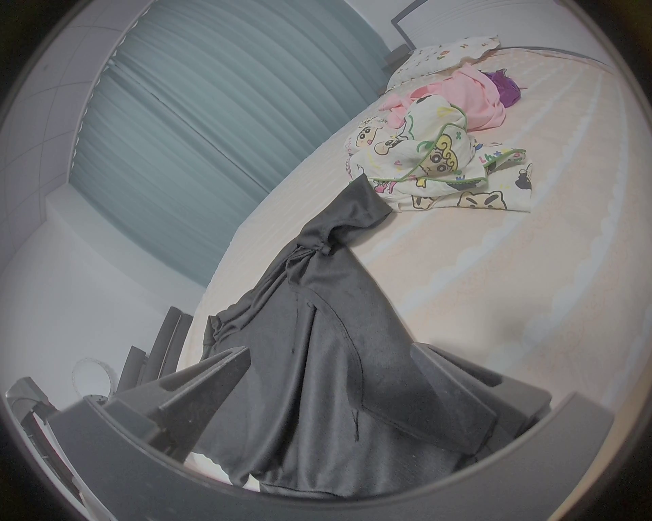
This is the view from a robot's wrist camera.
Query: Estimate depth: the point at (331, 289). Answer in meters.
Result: Close to 0.197 m.
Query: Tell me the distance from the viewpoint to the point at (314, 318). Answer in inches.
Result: I'd say 7.7 in.
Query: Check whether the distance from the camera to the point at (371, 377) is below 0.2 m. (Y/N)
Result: Y
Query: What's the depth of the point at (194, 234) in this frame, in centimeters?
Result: Depth: 167.0 cm.
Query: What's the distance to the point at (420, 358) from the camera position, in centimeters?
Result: The camera is 7.9 cm from the point at (420, 358).
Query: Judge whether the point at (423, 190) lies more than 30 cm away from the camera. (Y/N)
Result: N
